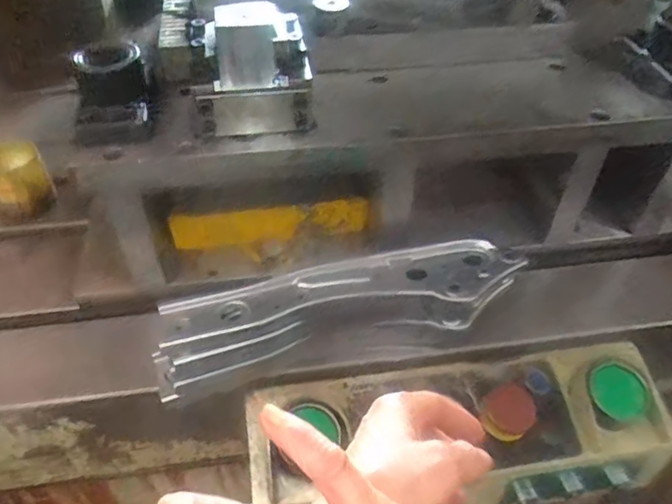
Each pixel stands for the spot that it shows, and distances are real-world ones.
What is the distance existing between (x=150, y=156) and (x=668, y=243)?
70.1 cm

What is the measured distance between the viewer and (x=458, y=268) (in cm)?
68.3

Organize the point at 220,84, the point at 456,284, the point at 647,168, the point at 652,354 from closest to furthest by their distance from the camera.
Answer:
1. the point at 220,84
2. the point at 456,284
3. the point at 647,168
4. the point at 652,354

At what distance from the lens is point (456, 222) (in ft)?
2.987

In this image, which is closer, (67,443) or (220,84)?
(220,84)

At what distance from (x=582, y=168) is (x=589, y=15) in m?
0.623

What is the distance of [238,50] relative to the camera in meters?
0.606

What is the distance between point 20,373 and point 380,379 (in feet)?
1.456

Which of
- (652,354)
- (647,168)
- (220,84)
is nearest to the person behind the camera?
(220,84)

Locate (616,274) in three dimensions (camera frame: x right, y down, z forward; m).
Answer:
(0.411, 0.033, 0.837)

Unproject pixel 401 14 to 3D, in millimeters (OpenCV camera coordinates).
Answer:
(85, -310, 744)

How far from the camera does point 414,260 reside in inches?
28.68

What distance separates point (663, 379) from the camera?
0.914 m

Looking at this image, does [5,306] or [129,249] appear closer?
[129,249]

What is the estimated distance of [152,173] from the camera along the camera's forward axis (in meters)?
0.636

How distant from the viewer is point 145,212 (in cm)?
66.7

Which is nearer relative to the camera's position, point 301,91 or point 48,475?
point 301,91

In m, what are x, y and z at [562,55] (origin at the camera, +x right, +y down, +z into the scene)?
(0.316, -0.274, 0.798)

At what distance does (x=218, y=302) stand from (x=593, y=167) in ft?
1.626

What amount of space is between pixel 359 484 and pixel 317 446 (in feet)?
0.077

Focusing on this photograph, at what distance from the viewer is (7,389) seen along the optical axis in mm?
695

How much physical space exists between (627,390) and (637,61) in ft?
1.351

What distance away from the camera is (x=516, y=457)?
68.2 centimetres
